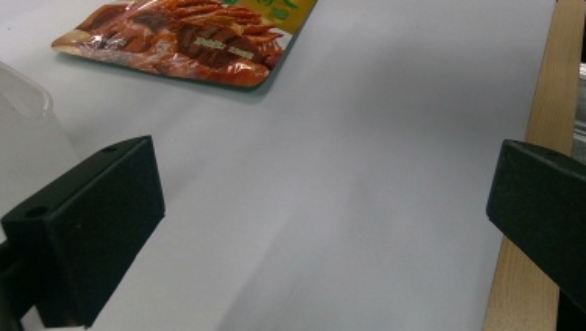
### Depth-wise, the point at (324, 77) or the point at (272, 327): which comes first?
point at (272, 327)

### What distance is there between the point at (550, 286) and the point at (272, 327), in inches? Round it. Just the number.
5

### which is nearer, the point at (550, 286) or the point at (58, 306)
point at (58, 306)

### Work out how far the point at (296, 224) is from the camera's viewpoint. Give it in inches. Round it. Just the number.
6

